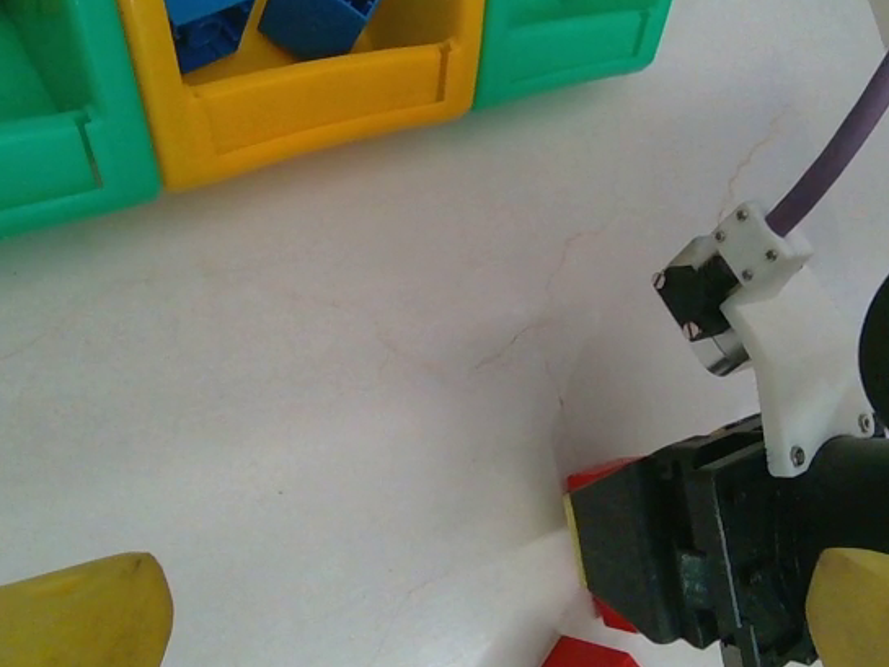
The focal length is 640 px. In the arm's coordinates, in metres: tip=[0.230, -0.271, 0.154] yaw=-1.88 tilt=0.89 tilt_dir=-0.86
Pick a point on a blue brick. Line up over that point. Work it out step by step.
Blue brick: at (322, 4)
Where the gripper would land: (257, 556)
Gap right in the picture: about -0.005 m (measured in the arm's xy plane; from this camera angle, the point appears right of the landing spot)
Gap up in the picture: about 0.176 m
Picture right, in the arm's axes = (cos(yaw), sin(yaw)) = (cos(-1.88), sin(-1.88)) = (-0.304, -0.953)
Picture up, in the arm's axes = (-sin(yaw), cos(yaw)) = (0.953, -0.304)
Move = gap right * picture right + gap up * picture up = -0.005 * (-0.304, -0.953) + 0.176 * (0.953, -0.304) = (0.169, -0.049) m
New position = tip + move = (0.230, -0.271) + (0.169, -0.049) = (0.399, -0.320) m
Length of the move = sqrt(0.169^2 + (-0.049)^2) = 0.176 m
Lined up before moving (within 0.02 m)? 0.176 >= 0.02, so no
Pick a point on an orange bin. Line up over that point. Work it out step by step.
Orange bin: at (253, 110)
Where the gripper would land: (257, 556)
Gap right in the picture: about -0.023 m
Gap up in the picture: about 0.129 m
Picture right, in the arm's axes = (cos(yaw), sin(yaw)) = (cos(-1.88), sin(-1.88)) = (-0.304, -0.953)
Picture up, in the arm's axes = (-sin(yaw), cos(yaw)) = (0.953, -0.304)
Move = gap right * picture right + gap up * picture up = -0.023 * (-0.304, -0.953) + 0.129 * (0.953, -0.304) = (0.130, -0.017) m
New position = tip + move = (0.230, -0.271) + (0.130, -0.017) = (0.360, -0.288) m
Length of the move = sqrt(0.130^2 + (-0.017)^2) = 0.131 m
Lined up before moving (within 0.02 m)? 0.131 >= 0.02, so no
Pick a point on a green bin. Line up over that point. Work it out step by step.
Green bin: at (54, 150)
Where the gripper would land: (257, 556)
Gap right in the picture: about -0.069 m
Gap up in the picture: about 0.102 m
Picture right, in the arm's axes = (cos(yaw), sin(yaw)) = (cos(-1.88), sin(-1.88)) = (-0.304, -0.953)
Picture up, in the arm's axes = (-sin(yaw), cos(yaw)) = (0.953, -0.304)
Move = gap right * picture right + gap up * picture up = -0.069 * (-0.304, -0.953) + 0.102 * (0.953, -0.304) = (0.118, 0.035) m
New position = tip + move = (0.230, -0.271) + (0.118, 0.035) = (0.348, -0.236) m
Length of the move = sqrt(0.118^2 + 0.035^2) = 0.123 m
Lined up before moving (within 0.02 m)? 0.123 >= 0.02, so no
